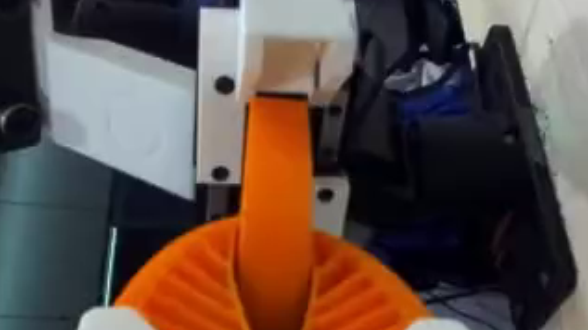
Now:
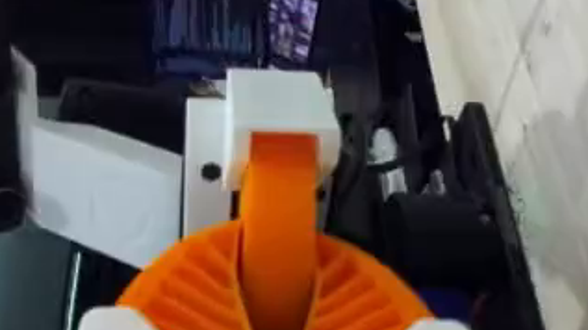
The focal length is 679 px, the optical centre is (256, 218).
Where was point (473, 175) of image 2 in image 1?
[498, 97]
